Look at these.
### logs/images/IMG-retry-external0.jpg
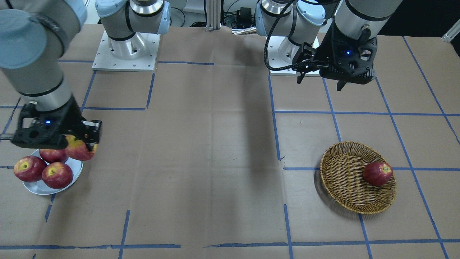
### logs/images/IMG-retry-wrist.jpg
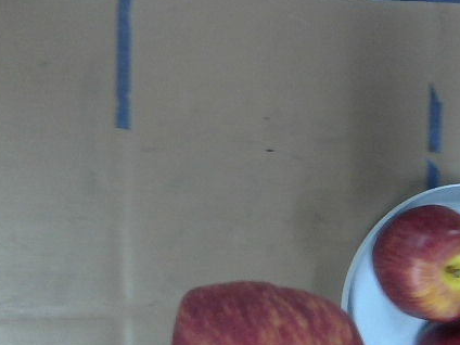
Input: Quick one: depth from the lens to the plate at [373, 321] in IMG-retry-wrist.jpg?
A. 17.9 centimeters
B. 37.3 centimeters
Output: B.
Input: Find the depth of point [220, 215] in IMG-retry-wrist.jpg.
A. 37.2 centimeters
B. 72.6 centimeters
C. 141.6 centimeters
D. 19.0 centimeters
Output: A.
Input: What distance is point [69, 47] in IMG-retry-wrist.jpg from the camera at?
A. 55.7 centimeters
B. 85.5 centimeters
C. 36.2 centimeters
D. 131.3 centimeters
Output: C.
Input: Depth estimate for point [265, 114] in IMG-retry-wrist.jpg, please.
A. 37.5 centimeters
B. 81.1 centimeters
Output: A.
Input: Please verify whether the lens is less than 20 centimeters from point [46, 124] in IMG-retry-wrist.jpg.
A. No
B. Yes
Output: A.
